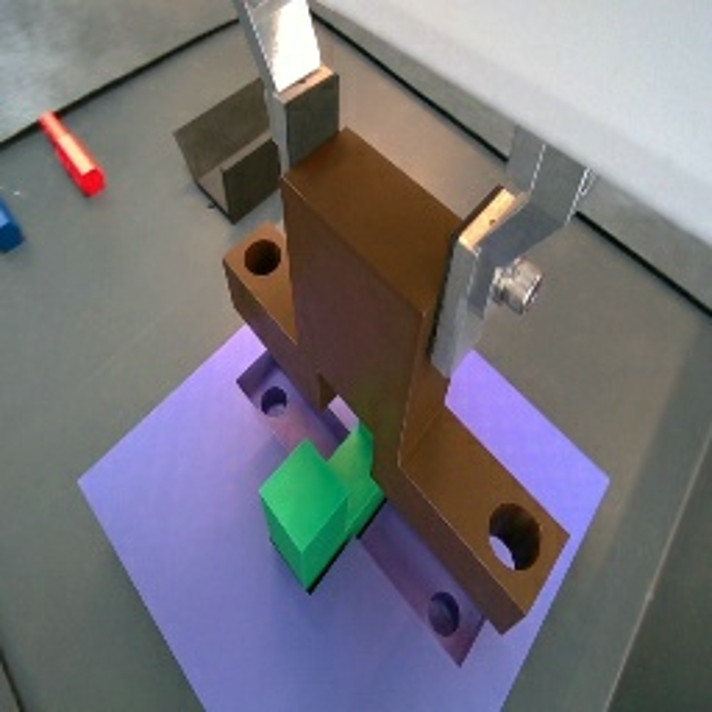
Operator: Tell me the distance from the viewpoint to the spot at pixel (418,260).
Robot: about 5.2 inches
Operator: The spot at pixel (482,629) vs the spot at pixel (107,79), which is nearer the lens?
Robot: the spot at pixel (482,629)
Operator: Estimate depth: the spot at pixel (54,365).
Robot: about 13.7 inches
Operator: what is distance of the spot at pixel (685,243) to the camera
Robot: about 15.9 inches
